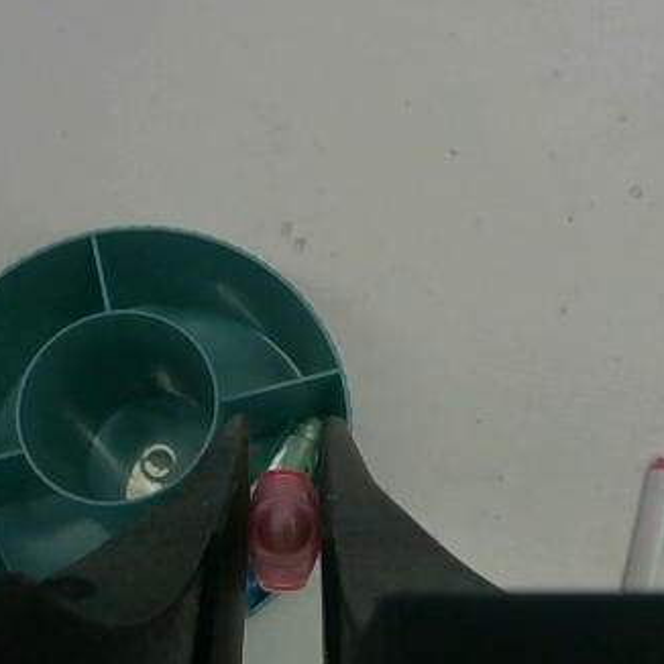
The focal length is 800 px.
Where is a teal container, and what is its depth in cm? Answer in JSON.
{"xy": [76, 392], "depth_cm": 28.0}
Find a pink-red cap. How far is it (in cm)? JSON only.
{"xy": [284, 530], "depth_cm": 12.2}
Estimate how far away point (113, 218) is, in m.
0.396
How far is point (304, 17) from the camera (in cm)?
44.6
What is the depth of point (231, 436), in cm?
14.0
